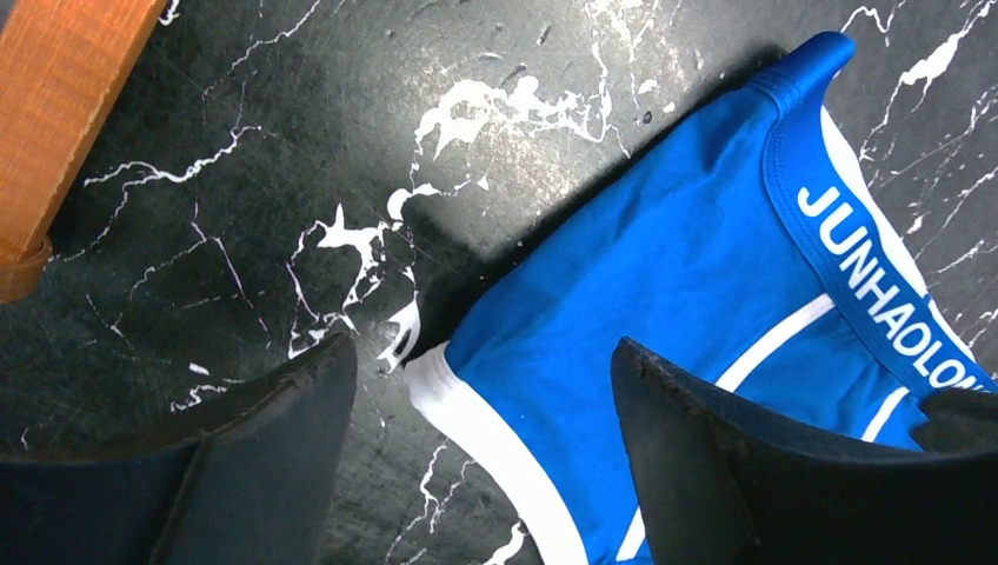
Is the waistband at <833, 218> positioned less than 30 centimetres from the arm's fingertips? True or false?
true

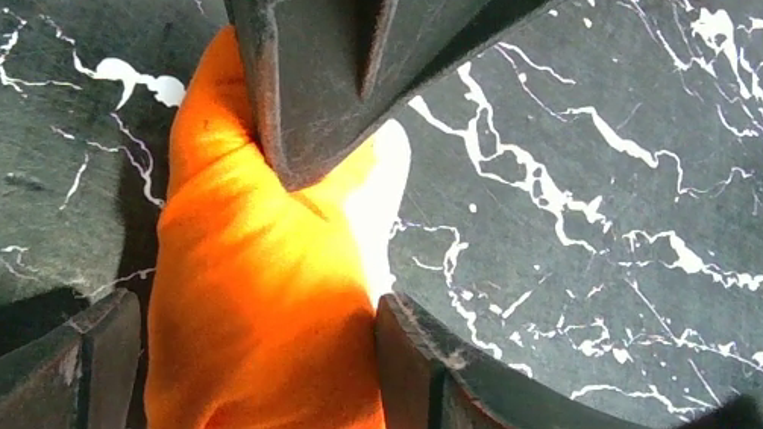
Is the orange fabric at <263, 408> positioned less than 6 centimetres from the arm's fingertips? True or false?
true

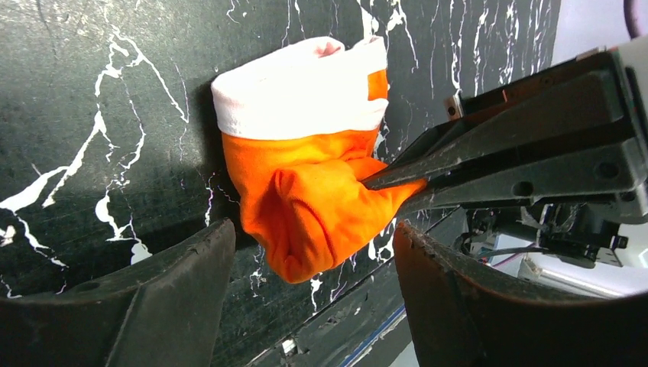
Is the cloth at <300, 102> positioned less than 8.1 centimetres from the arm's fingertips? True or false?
true

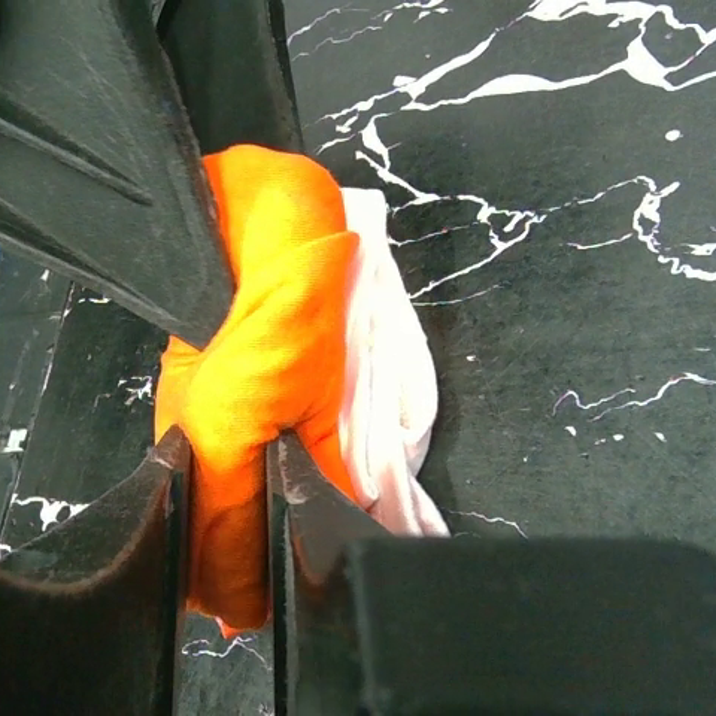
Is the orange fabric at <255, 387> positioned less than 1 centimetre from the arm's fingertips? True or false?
false

